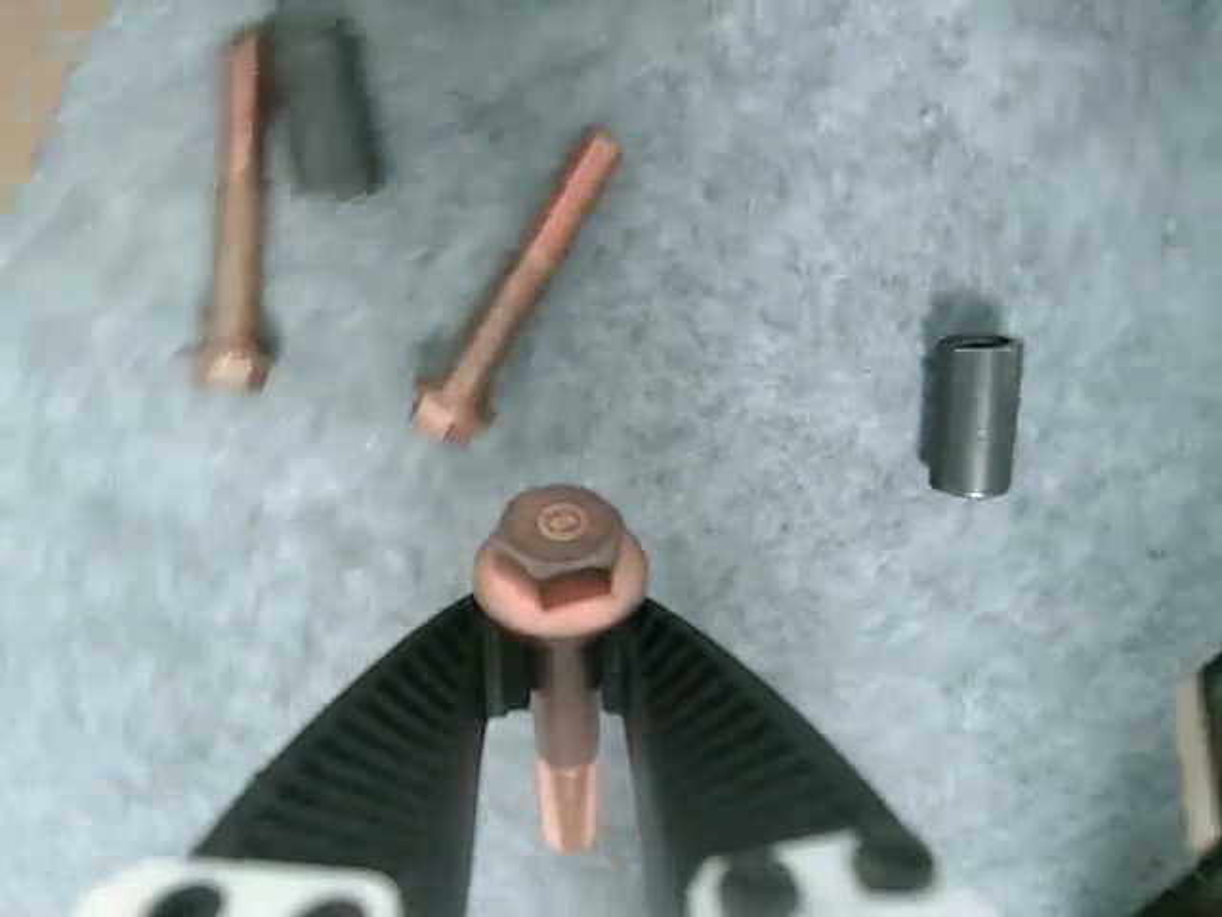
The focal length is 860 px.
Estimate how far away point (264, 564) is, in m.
0.218
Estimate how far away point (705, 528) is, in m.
0.213
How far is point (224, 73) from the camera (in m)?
0.178
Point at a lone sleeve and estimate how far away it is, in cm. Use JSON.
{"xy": [974, 413], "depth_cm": 18.8}
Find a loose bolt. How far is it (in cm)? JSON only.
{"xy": [235, 213], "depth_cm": 18.4}
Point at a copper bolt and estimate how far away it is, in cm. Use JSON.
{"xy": [558, 575], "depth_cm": 10.9}
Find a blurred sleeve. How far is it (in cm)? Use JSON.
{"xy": [327, 119], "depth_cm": 17.4}
